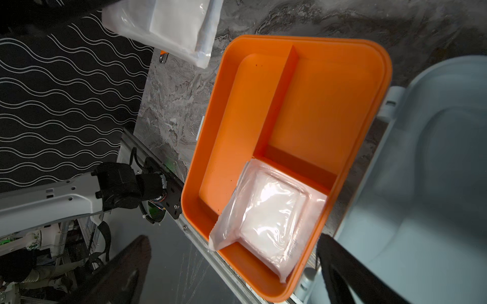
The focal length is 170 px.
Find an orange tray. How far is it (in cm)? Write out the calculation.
Pixel: (300, 91)
Edge pixels: (204, 117), (343, 182)
Size in pixels = sqrt((343 - 204)^2 + (182 - 117)^2) = 153 px
Real size ≈ 16.5 cm
Depth = focal length * real size / size in pixels = 170 * 16.5 / 153 = 18.3 cm
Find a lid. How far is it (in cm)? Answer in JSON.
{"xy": [413, 230], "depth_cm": 13.0}
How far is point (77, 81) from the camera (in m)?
0.490
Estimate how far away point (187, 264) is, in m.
0.401
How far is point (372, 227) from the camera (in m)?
0.138
